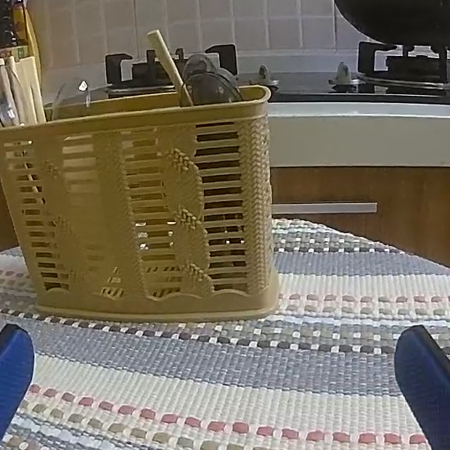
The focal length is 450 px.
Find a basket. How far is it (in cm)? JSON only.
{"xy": [140, 202], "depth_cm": 27.3}
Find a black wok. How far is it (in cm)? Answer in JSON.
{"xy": [422, 11], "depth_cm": 54.0}
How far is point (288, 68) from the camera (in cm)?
95.0
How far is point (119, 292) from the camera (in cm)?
30.4
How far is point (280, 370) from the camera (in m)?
0.250
